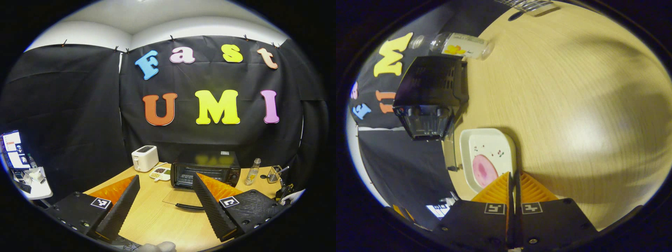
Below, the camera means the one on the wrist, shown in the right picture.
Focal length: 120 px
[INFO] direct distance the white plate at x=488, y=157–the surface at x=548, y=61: 19 cm
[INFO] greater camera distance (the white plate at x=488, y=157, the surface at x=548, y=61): the white plate at x=488, y=157
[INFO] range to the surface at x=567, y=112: 9 cm
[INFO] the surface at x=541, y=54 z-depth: 11 cm
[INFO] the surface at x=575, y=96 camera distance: 9 cm
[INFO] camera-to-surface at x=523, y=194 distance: 9 cm
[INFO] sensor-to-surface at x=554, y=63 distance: 10 cm
